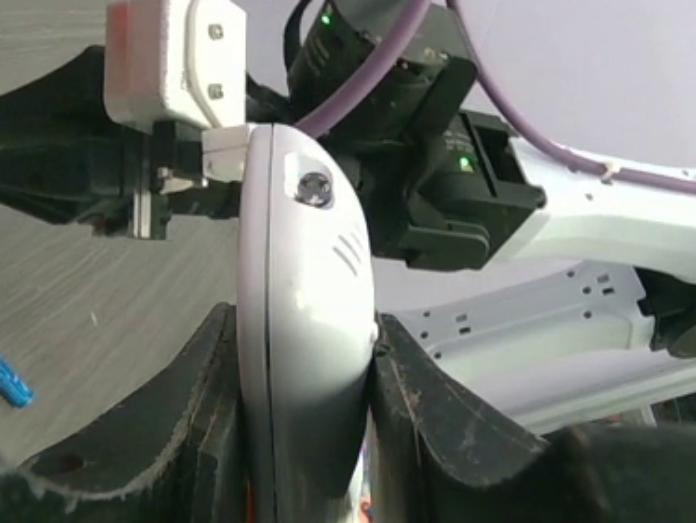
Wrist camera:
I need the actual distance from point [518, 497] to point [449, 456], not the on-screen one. 30 mm
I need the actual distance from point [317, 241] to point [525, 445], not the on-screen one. 37 mm
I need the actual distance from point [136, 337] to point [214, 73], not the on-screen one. 331 mm
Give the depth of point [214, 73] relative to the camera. 227 mm
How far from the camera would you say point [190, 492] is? 74 mm
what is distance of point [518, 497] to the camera 44 mm
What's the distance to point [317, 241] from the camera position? 97 mm
